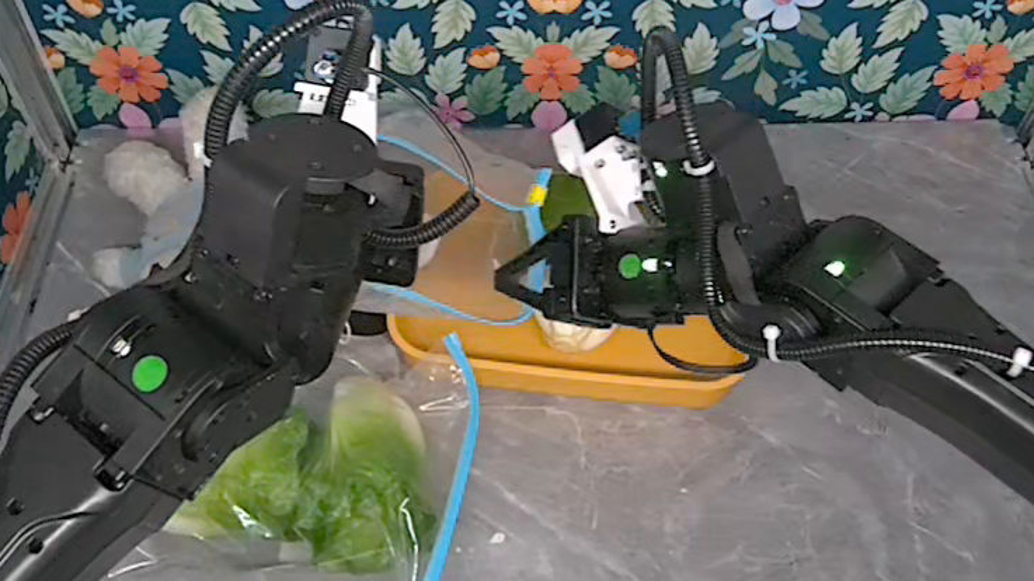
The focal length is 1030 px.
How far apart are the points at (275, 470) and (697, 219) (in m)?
0.46
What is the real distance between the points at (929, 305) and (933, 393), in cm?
4.9
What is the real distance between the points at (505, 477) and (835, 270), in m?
0.50
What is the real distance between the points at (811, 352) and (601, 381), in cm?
42.8
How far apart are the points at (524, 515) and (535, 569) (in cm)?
4.9
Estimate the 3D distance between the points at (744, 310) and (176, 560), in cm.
57.0
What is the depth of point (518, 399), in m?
1.02
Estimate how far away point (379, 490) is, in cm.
83.2
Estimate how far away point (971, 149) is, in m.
1.23
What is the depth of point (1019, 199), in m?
1.18
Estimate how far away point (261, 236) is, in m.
0.43
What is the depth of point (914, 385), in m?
0.50
